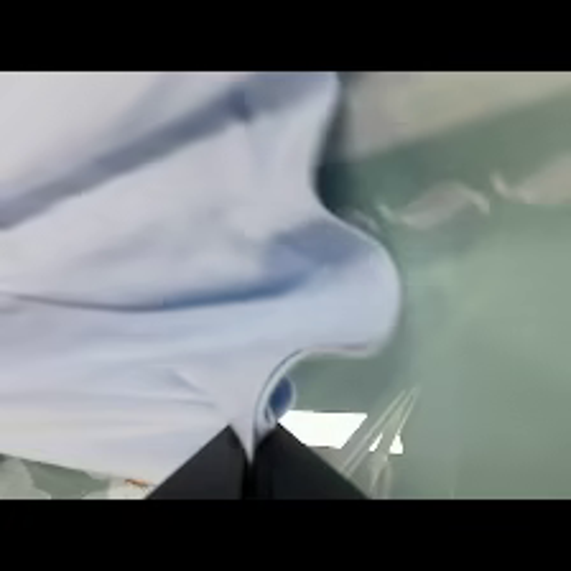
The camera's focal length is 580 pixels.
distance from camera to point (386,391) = 22 centimetres
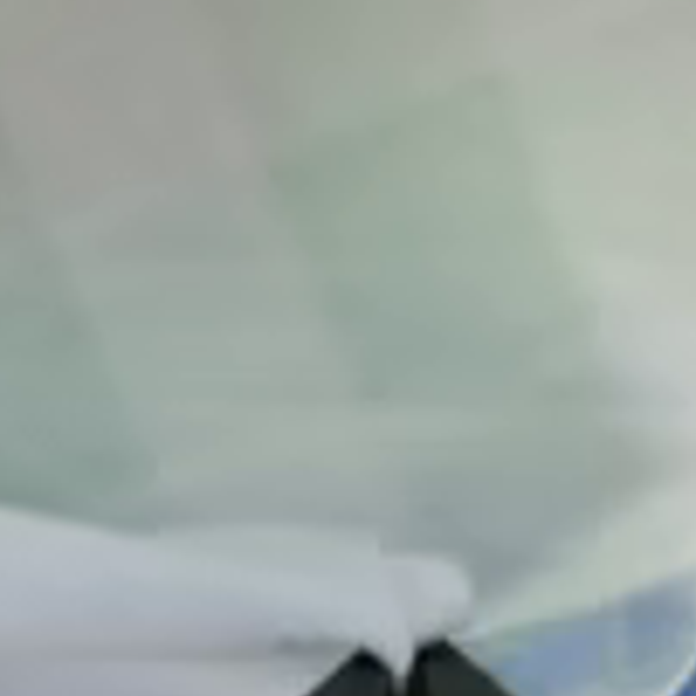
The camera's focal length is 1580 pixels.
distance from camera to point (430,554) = 26 centimetres
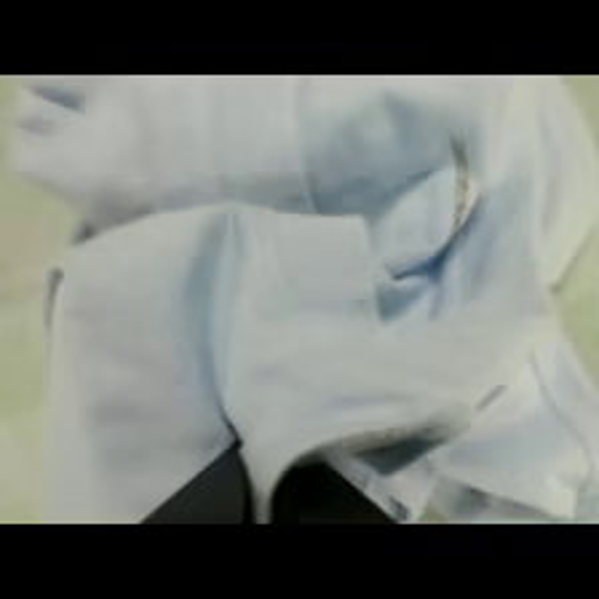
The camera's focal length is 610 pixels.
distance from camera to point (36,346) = 30 centimetres
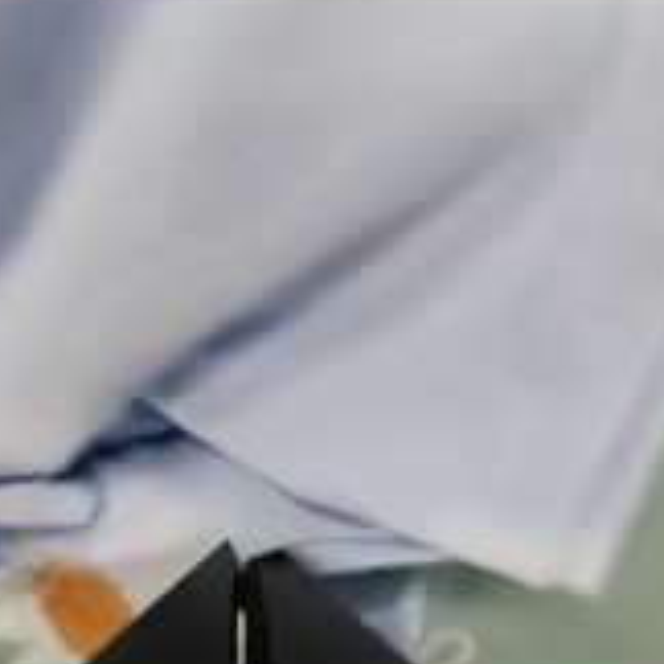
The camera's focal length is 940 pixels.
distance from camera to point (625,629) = 21 centimetres
